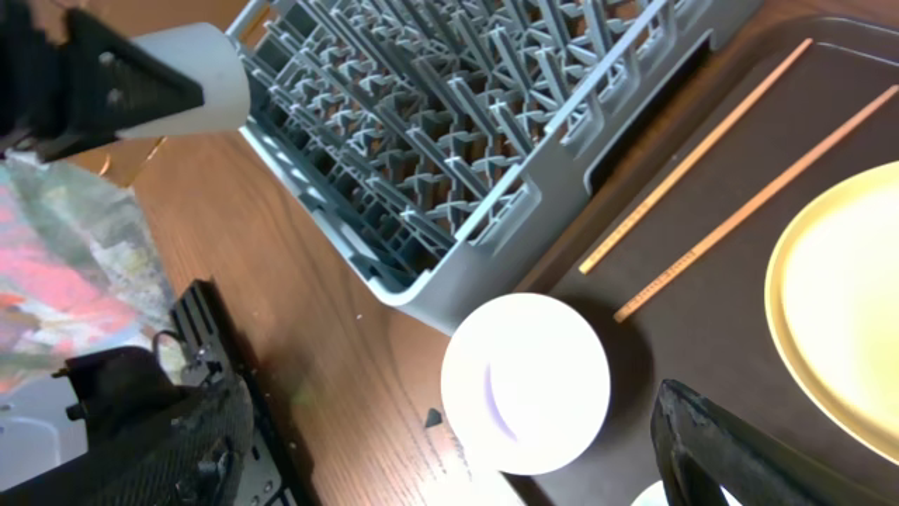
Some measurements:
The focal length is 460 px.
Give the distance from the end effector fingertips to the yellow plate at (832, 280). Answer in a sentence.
It measures 0.306 m.
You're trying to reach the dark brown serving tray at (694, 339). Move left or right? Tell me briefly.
Looks like right.
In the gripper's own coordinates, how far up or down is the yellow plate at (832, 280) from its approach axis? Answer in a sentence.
It's 0.062 m down in the gripper's frame.
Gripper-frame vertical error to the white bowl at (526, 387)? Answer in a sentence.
It's 0.169 m down.
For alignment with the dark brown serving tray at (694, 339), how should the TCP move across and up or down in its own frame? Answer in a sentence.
Go 0.169 m right and 0.112 m down.
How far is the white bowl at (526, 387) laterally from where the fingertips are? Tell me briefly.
From here, 0.060 m right.
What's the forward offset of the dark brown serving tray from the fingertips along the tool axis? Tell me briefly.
0.186 m.
